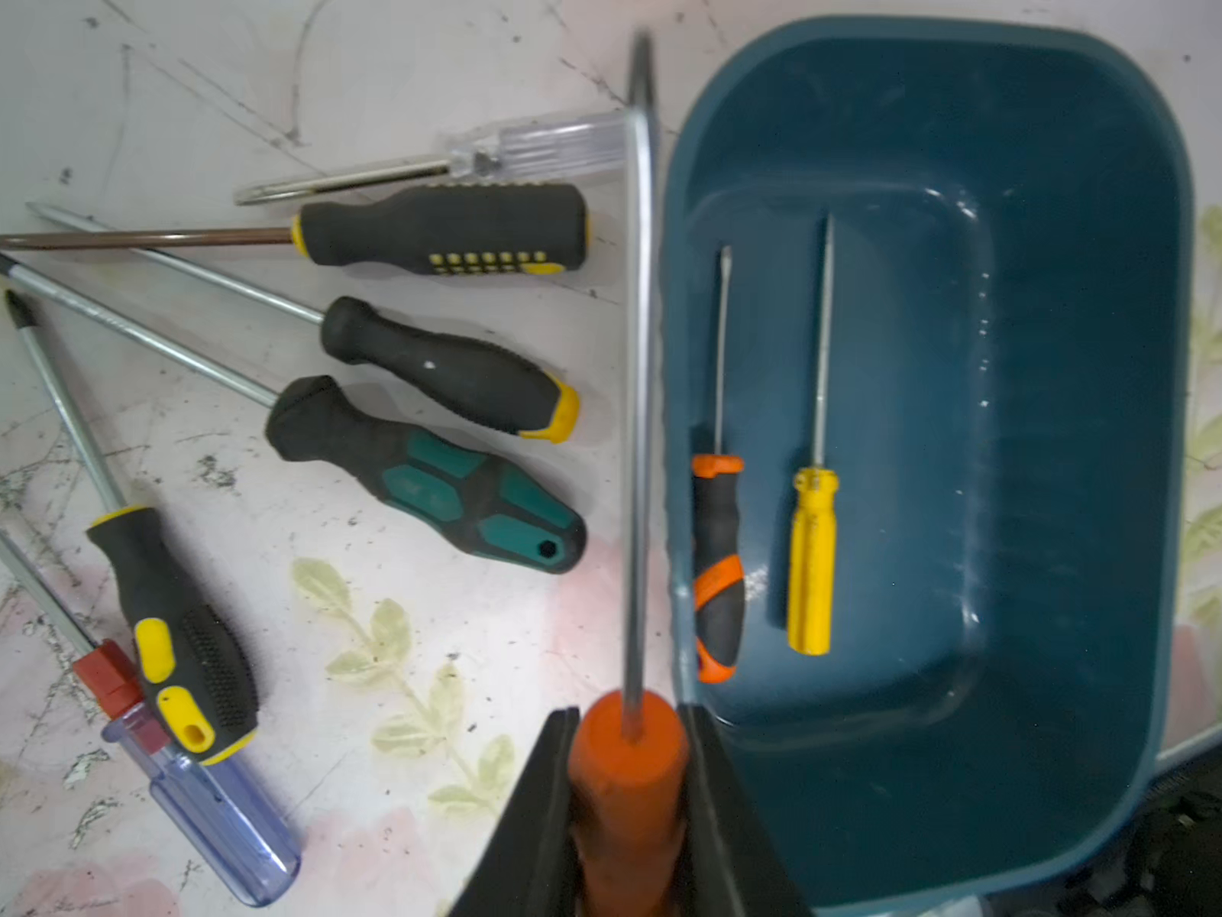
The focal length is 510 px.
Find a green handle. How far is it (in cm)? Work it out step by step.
Pixel: (460, 488)
Edges: (277, 401), (581, 553)
Apparent size = sqrt((581 - 277)**2 + (553 - 401)**2) = 340 px
Actual size ~ 10.6 cm
Distance from the camera = focal length * actual size / apparent size = 510 * 10.6 / 340 = 15.9 cm
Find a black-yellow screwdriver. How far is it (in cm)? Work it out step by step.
Pixel: (449, 231)
Edges: (41, 233), (588, 229)
Apparent size = sqrt((588 - 41)**2 + (233 - 229)**2) = 547 px
Actual size ~ 17.7 cm
Distance from the camera = focal length * actual size / apparent size = 510 * 17.7 / 547 = 16.5 cm
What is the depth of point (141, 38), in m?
0.167
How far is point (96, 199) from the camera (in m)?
0.169
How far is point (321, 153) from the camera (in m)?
0.178
